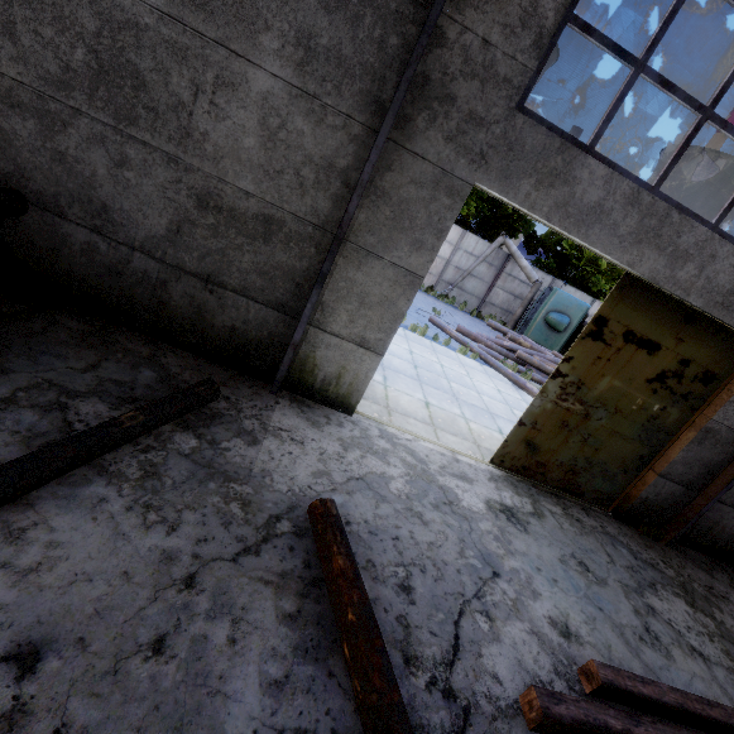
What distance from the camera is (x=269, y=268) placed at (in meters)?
5.67

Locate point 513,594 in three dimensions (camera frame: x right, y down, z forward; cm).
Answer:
(174, 269, 475)

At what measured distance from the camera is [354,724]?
9.50 ft

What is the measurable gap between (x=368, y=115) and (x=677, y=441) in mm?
7481

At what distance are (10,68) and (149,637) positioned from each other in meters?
6.16

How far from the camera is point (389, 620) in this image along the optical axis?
374 centimetres

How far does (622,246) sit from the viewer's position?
18.4 feet

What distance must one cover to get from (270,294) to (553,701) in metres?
5.49

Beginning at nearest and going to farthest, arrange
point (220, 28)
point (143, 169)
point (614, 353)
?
point (220, 28), point (143, 169), point (614, 353)

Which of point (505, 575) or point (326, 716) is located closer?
point (326, 716)

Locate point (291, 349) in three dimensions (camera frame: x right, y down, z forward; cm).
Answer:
(-110, -26, 590)

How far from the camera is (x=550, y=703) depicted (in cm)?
347

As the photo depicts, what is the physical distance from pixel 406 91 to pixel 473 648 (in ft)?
19.5

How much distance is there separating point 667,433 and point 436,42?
7.23m

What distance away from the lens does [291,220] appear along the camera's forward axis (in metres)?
5.41

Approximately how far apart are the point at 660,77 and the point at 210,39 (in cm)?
534

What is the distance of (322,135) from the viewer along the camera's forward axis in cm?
502

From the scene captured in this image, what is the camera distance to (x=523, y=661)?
400 cm

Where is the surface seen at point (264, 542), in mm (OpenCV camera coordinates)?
(-978, 1680, 3879)

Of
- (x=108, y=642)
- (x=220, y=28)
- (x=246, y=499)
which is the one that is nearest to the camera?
(x=108, y=642)

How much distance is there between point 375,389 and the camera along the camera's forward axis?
826 centimetres

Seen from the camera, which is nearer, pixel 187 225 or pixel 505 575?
pixel 505 575

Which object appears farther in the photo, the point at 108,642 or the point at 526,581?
the point at 526,581
